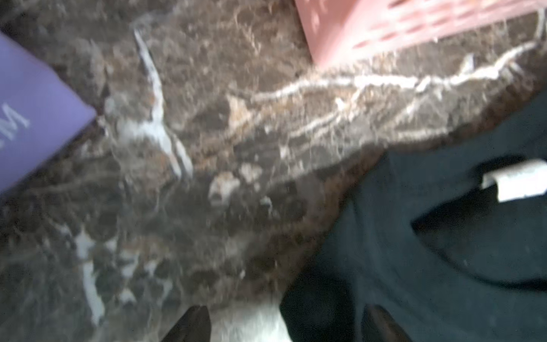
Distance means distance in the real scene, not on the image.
distance from pixel [24, 251] to pixel [187, 195]: 73 mm
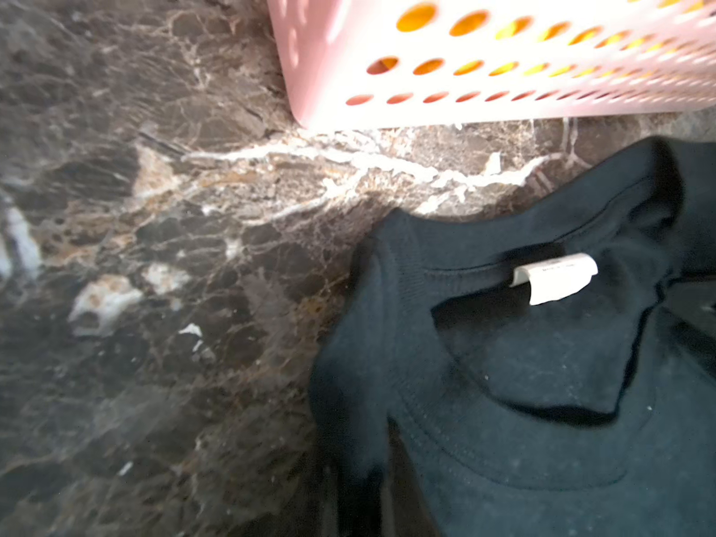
distance from pixel [168, 318] to pixel [424, 40]: 101 mm
